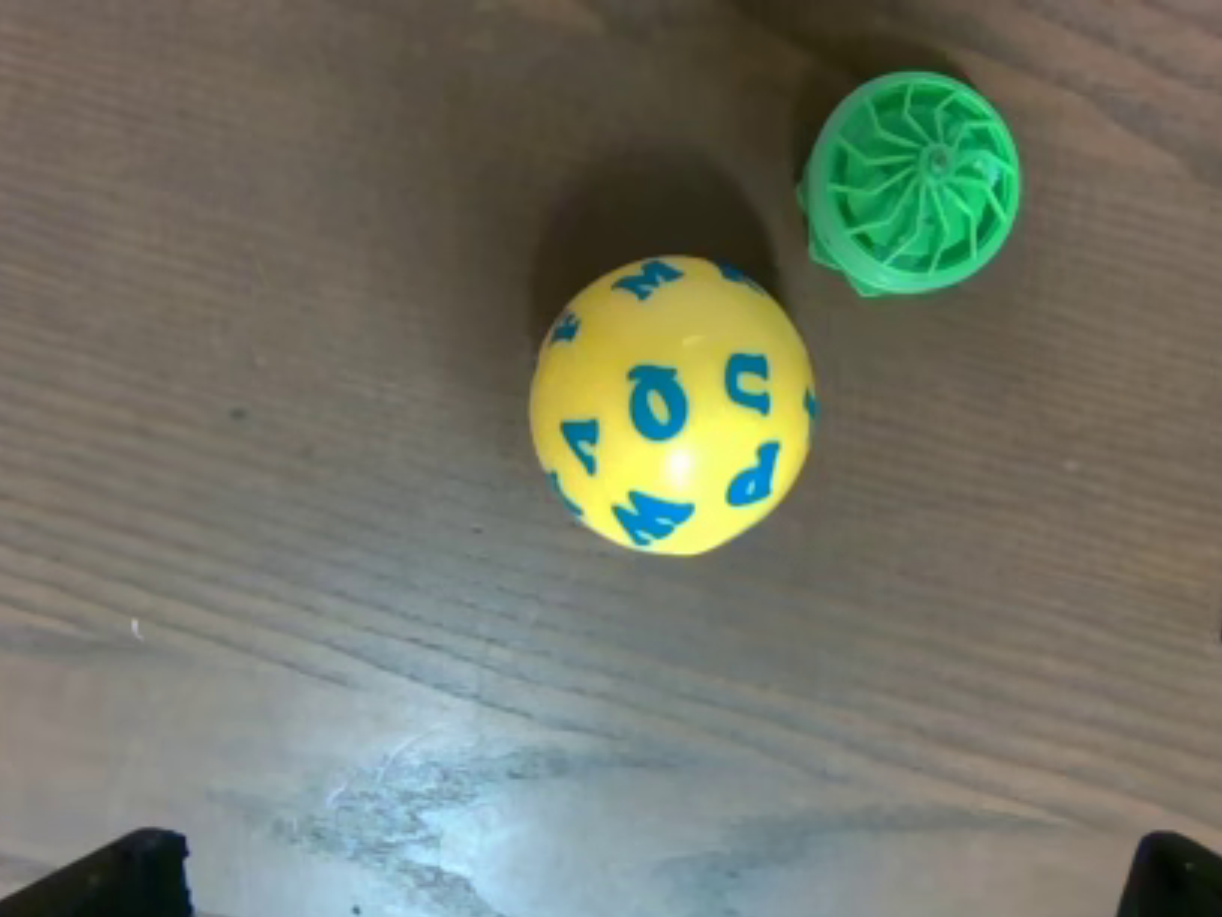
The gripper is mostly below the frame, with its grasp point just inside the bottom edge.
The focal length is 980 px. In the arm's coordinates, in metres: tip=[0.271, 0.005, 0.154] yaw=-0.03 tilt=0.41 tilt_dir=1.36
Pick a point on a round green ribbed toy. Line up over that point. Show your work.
Round green ribbed toy: at (912, 178)
Going straight down, the gripper lands at: (589, 633)
Error right in the image ≈ 0.074 m
Error up in the image ≈ 0.112 m
Image right, in the arm's axes = (cos(yaw), sin(yaw)) = (cos(-0.03), sin(-0.03)) = (1.000, -0.030)
Image up, in the arm's axes = (-sin(yaw), cos(yaw)) = (0.030, 1.000)
Move = error right × image right + error up × image up = 0.074 × (1.000, -0.030) + 0.112 × (0.030, 1.000) = (0.077, 0.110) m
Goal = tip + move = (0.271, 0.005) + (0.077, 0.110) = (0.348, 0.115) m
Length of the move = √(0.077² + 0.110²) = 0.134 m
Lined up to begin with (within 0.02 m)? 0.134 ≥ 0.02, so no
